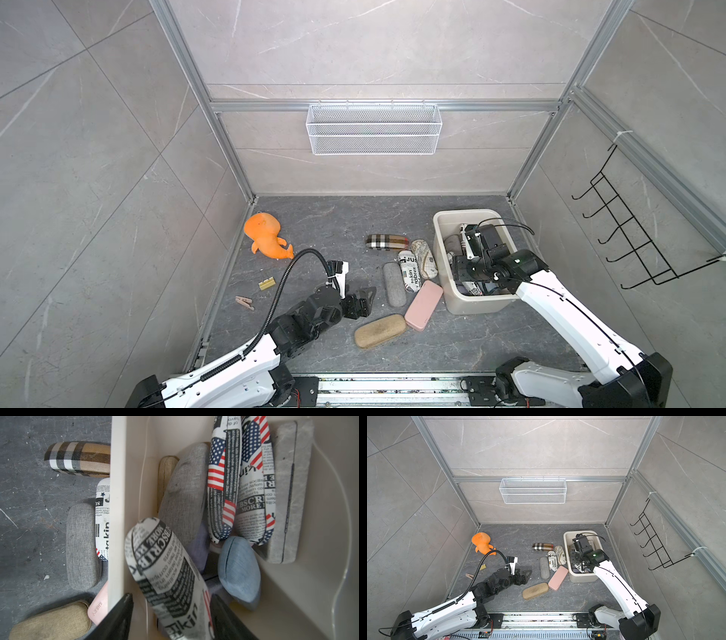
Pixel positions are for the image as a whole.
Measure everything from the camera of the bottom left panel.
(1) Lateral offset, tool tip to the newsprint case at 167,571?
Solution: 0.004 metres left
(2) How far does the blue case at 238,571 sit from the gripper fingertips?
Options: 0.214 metres | 0.091 metres | 0.140 metres | 0.329 metres
Solution: 0.091 metres
(3) in gripper frame, up/down to the newsprint case at 167,571?
Options: 0.031 metres down | 0.031 metres up
Solution: 0.031 metres up
